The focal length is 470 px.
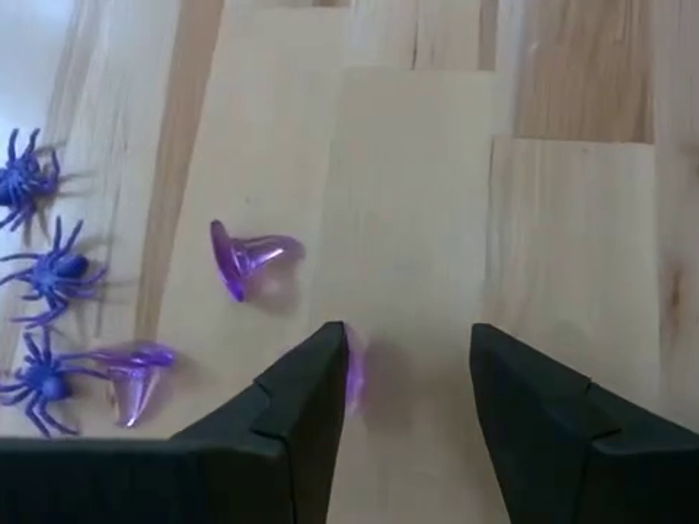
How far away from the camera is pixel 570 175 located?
12.6 centimetres

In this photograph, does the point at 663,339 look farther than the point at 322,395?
Yes

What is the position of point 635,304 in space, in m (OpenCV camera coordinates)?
(0.073, 0.011, 0.116)

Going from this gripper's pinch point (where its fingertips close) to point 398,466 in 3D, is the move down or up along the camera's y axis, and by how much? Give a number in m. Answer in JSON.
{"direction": "down", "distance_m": 0.031}

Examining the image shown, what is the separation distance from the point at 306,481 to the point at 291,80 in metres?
0.121

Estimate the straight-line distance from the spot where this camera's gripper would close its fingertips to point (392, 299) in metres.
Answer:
0.021

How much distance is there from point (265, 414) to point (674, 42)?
0.488ft

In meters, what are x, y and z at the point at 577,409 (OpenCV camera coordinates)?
(0.032, 0.020, 0.063)

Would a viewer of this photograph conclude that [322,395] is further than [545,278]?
No

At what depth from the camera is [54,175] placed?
0.505 feet

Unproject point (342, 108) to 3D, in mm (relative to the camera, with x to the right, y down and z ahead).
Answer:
(-2, -46, 143)

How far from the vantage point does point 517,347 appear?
8.7 cm

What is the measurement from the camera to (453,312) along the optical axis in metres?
0.123

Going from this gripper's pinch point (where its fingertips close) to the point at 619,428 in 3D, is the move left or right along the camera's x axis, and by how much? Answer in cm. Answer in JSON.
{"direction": "right", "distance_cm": 1.9}

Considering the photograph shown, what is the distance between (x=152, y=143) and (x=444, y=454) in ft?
0.413

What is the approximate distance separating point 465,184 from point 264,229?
59 mm

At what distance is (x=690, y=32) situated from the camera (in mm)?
130

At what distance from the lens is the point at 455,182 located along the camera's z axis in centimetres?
13.1

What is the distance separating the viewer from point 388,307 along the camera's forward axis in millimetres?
126

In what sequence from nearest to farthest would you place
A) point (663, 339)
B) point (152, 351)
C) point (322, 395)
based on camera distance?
point (322, 395)
point (663, 339)
point (152, 351)

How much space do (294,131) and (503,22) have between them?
0.234ft

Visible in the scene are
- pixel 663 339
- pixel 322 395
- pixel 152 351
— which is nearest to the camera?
pixel 322 395

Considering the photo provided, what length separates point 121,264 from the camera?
14.3 centimetres

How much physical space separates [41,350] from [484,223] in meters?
0.132

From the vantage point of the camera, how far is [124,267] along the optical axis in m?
0.142

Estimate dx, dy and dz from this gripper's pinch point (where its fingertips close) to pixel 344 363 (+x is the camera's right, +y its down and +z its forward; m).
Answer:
(-0.016, 0.002, -0.007)
